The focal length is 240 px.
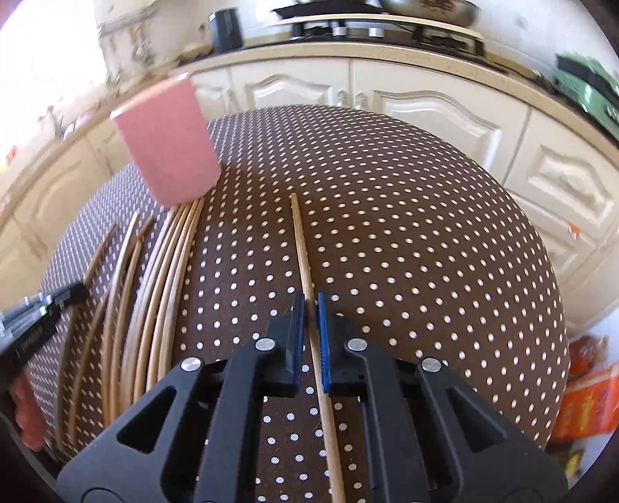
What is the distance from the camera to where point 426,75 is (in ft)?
1.183

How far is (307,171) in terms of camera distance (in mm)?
215

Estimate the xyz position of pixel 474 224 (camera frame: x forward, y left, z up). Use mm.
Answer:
(158, -129, 11)

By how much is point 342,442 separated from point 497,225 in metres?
0.192

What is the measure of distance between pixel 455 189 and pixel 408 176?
46 millimetres

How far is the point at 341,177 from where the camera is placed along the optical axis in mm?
205

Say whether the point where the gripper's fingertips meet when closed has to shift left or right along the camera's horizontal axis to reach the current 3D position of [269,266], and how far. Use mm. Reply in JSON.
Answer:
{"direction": "left", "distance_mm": 28}

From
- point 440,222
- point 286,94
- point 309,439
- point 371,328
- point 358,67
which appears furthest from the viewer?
point 286,94

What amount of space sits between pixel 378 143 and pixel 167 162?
21.2 cm

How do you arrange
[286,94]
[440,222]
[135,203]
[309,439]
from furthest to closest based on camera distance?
[286,94]
[135,203]
[440,222]
[309,439]

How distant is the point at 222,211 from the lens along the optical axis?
192 mm

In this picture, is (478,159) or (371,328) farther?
(478,159)

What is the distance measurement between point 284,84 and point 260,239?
0.574 m

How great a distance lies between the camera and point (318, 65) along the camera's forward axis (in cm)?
46.7

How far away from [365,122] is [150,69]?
56.73 inches

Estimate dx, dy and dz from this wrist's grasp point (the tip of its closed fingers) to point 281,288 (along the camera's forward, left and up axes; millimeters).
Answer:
(13, 19, 6)

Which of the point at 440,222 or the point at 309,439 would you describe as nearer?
the point at 309,439

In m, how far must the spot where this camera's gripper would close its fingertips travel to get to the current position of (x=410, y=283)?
0.061

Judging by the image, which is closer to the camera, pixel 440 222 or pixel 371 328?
pixel 371 328

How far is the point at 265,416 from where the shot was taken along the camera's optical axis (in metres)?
0.094

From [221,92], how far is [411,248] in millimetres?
825

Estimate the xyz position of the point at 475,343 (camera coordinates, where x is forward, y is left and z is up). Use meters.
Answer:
(0.103, -0.095, -0.061)

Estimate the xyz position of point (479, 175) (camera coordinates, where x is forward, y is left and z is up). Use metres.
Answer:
(0.197, -0.175, 0.065)

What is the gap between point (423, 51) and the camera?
334 mm

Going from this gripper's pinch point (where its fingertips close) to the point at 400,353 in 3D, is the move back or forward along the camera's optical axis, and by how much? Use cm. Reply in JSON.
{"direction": "back", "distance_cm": 2.0}

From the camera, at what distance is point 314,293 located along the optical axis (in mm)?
138

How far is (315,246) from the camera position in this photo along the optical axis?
0.524ft
